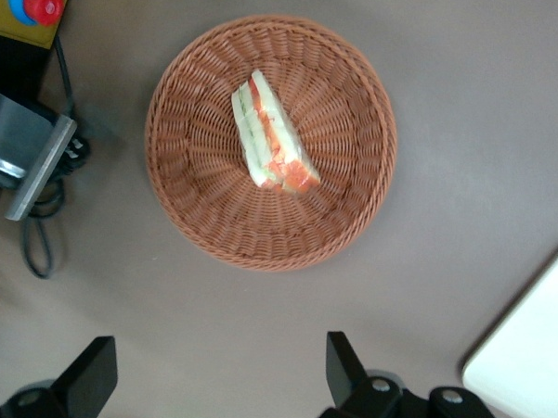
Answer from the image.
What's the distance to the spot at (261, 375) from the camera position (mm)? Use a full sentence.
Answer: The depth of the spot at (261, 375) is 553 mm.
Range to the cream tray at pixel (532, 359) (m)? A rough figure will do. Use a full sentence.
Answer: The cream tray at pixel (532, 359) sits 0.51 m from the camera.
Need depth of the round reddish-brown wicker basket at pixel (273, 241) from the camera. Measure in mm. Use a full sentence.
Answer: In camera coordinates, the round reddish-brown wicker basket at pixel (273, 241) has a depth of 471 mm.
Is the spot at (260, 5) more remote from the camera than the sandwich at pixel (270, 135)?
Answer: yes
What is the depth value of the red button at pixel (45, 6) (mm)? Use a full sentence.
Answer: The z-distance from the camera to the red button at pixel (45, 6) is 388 mm.
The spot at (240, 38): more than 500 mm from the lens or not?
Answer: no
